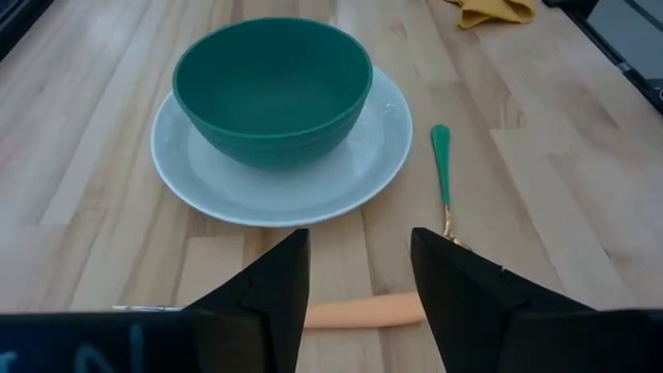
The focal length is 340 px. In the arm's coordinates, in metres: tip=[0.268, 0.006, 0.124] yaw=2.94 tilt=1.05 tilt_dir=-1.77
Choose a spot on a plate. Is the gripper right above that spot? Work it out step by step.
Plate: at (250, 196)
Going straight down, the gripper lands at: (349, 353)
Offset right in the picture ≈ -0.079 m
Offset up in the picture ≈ 0.115 m
Picture right, in the arm's axes = (cos(yaw), sin(yaw)) = (cos(2.94), sin(2.94)) = (-0.980, 0.200)
Picture up, in the arm's axes = (-sin(yaw), cos(yaw)) = (-0.200, -0.980)
Move = offset right × picture right + offset up × picture up = -0.079 × (-0.980, 0.200) + 0.115 × (-0.200, -0.980) = (0.054, -0.129) m
Goal = tip + move = (0.268, 0.006) + (0.054, -0.129) = (0.322, -0.123) m
Length of the move = √(0.054² + (-0.129)²) = 0.140 m
Lined up (within 0.02 m)? 0.140 ≥ 0.02, so no
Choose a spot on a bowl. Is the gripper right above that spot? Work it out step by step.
Bowl: at (272, 77)
Going straight down, the gripper lands at: (349, 353)
Offset right in the picture ≈ -0.070 m
Offset up in the picture ≈ 0.233 m
Picture right, in the arm's axes = (cos(yaw), sin(yaw)) = (cos(2.94), sin(2.94)) = (-0.980, 0.200)
Picture up, in the arm's axes = (-sin(yaw), cos(yaw)) = (-0.200, -0.980)
Move = offset right × picture right + offset up × picture up = -0.070 × (-0.980, 0.200) + 0.233 × (-0.200, -0.980) = (0.022, -0.242) m
Goal = tip + move = (0.268, 0.006) + (0.022, -0.242) = (0.290, -0.236) m
Length of the move = √(0.022² + (-0.242)²) = 0.243 m
Lined up (within 0.02 m)? 0.243 ≥ 0.02, so no
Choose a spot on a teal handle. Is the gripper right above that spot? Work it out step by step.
Teal handle: at (440, 133)
Going straight down, the gripper lands at: (349, 353)
Offset right in the picture ≈ 0.093 m
Offset up in the picture ≈ 0.198 m
Picture right, in the arm's axes = (cos(yaw), sin(yaw)) = (cos(2.94), sin(2.94)) = (-0.980, 0.200)
Picture up, in the arm's axes = (-sin(yaw), cos(yaw)) = (-0.200, -0.980)
Move = offset right × picture right + offset up × picture up = 0.093 × (-0.980, 0.200) + 0.198 × (-0.200, -0.980) = (-0.131, -0.175) m
Goal = tip + move = (0.268, 0.006) + (-0.131, -0.175) = (0.137, -0.169) m
Length of the move = √((-0.131)² + (-0.175)²) = 0.219 m
Lined up (within 0.02 m)? 0.219 ≥ 0.02, so no
